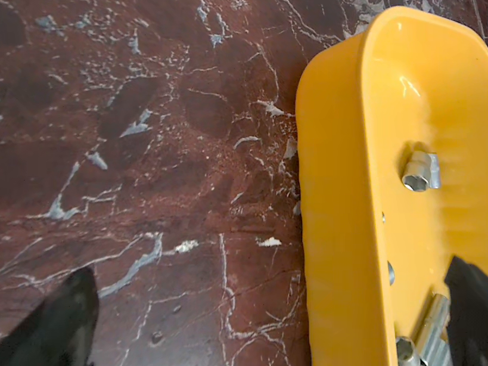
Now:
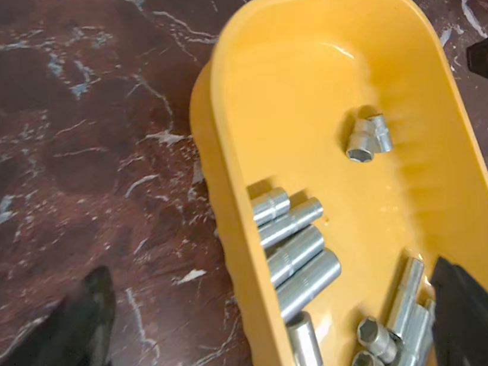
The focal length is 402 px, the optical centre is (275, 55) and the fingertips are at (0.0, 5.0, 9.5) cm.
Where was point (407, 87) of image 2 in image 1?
[463, 133]
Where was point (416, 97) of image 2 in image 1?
[470, 144]
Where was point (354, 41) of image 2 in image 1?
[424, 81]
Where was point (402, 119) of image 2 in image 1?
[452, 162]
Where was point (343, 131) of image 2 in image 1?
[401, 158]
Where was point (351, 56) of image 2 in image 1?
[418, 94]
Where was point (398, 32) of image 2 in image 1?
[470, 81]
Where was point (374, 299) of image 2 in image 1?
[406, 323]
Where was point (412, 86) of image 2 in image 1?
[468, 133]
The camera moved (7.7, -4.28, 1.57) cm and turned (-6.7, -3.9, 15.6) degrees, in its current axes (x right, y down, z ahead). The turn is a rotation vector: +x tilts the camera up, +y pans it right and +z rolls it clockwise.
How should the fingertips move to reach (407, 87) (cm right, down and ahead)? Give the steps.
In image 1: (463, 133)
Lens distortion: small
Corrected for the turn = (463, 133) rotated by (6.7, 3.9, -15.6) degrees = (504, 29)
Parallax in x = 504 − 407 = 97 px
Pixels from centre = 504 − 275 = 229 px
Depth = (focal length × move right − pixels from centre × move ahead) / parallax = (402 × 7.7 − 229 × 1.57) / 97 = (3095.4 − 359.53) / 97 = 2735.87 / 97 = 28.2 cm
Right of the camera ≈ 9.3 cm
Down from the camera ≈ 2.1 cm
Offset = (right, down, depth) − fingertips = (9.3, 2.1, 28.2) − (0.0, 5.0, 9.5) = (9.3, -2.9, 18.7) cm
Would the fingertips close on that exact spot? no
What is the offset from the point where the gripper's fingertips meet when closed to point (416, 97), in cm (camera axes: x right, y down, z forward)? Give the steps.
In image 1: (470, 144)
Lens distortion: small
Corrected for the turn = (470, 144) rotated by (6.7, 3.9, -15.6) degrees = (513, 38)
Parallax in x = 513 − 416 = 97 px
Pixels from centre = 513 − 275 = 238 px
Depth = (focal length × move right − pixels from centre × move ahead) / parallax = (402 × 7.7 − 238 × 1.57) / 97 = (3095.4 − 373.66) / 97 = 2721.74 / 97 = 28.1 cm
Right of the camera ≈ 9.9 cm
Down from the camera ≈ 2.7 cm
Offset = (right, down, depth) − fingertips = (9.9, 2.7, 28.1) − (0.0, 5.0, 9.5) = (9.9, -2.3, 18.6) cm
Would the fingertips close on that exact spot? no
